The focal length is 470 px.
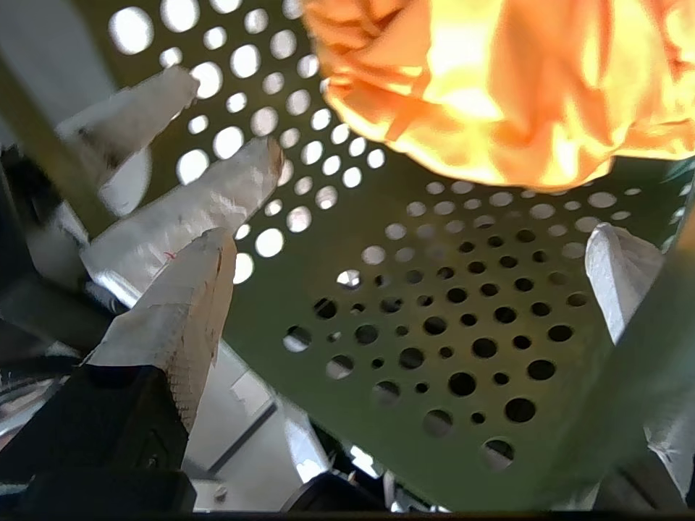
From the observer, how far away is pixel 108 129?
177mm

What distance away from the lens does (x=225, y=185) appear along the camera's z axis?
17.8cm

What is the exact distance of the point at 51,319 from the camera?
0.141m

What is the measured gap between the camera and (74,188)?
6.42 inches

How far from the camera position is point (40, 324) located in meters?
0.140

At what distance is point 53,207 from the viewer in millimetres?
167

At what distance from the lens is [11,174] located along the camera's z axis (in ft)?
0.532
